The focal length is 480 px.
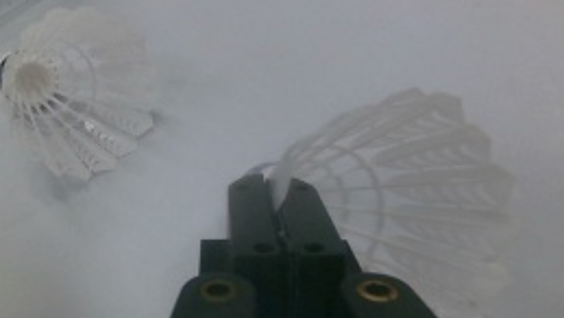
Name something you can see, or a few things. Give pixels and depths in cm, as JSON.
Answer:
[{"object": "white feathered shuttlecock", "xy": [401, 179], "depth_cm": 15.3}]

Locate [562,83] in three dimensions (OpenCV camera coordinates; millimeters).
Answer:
(107, -29, 197)

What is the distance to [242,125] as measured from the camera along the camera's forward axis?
0.648ft

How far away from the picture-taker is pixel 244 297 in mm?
70

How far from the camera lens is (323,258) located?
0.08 meters

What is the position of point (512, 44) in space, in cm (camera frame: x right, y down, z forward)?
(9.6, -4.8, 21.4)

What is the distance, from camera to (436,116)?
0.16 m

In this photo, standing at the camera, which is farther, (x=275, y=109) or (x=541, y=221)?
(x=275, y=109)

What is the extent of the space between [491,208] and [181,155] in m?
0.11

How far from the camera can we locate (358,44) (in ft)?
0.74

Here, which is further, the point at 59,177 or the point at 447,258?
the point at 59,177

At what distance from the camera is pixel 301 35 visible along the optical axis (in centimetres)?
23.3

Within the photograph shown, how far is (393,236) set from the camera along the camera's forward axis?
14.4 centimetres

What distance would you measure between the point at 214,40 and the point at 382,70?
83 mm

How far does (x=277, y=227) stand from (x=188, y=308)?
29mm

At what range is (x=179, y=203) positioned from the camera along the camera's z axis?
0.17 metres

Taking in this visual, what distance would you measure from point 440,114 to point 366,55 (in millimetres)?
68

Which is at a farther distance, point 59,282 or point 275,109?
point 275,109
